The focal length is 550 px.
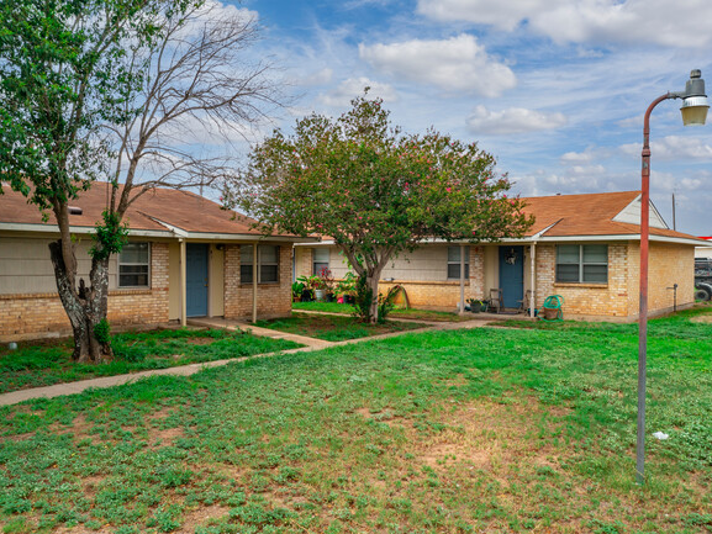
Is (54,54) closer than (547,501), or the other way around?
(547,501)

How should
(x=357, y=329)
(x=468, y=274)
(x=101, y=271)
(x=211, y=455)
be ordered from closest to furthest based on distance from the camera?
(x=211, y=455), (x=101, y=271), (x=357, y=329), (x=468, y=274)

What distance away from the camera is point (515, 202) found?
52.8 feet

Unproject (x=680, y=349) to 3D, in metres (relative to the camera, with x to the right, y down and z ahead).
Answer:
(6.59, 1.68, 11.36)

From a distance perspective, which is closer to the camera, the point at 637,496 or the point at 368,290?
the point at 637,496

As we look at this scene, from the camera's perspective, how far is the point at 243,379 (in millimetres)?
8453

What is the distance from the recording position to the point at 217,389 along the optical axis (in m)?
7.86

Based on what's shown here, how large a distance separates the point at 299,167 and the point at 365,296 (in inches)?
163

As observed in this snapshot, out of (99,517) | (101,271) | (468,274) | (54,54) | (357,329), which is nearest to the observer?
(99,517)

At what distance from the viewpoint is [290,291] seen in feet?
57.6

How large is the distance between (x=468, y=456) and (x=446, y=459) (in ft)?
0.89

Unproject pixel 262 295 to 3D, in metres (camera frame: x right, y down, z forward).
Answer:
(-2.85, 0.86, 16.64)

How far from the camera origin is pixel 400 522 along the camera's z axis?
419 cm

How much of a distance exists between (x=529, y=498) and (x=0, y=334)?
1110cm

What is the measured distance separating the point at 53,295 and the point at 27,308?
0.60 m

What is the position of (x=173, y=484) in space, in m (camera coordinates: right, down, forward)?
(-1.56, 1.85, 4.66)

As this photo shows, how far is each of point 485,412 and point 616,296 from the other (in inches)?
456

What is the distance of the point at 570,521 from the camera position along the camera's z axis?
4.31 metres

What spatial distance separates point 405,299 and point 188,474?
54.3ft

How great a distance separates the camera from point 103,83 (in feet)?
29.6

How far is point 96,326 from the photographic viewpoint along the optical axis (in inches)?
377

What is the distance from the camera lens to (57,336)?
12165 millimetres

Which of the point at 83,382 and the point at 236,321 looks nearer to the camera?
the point at 83,382
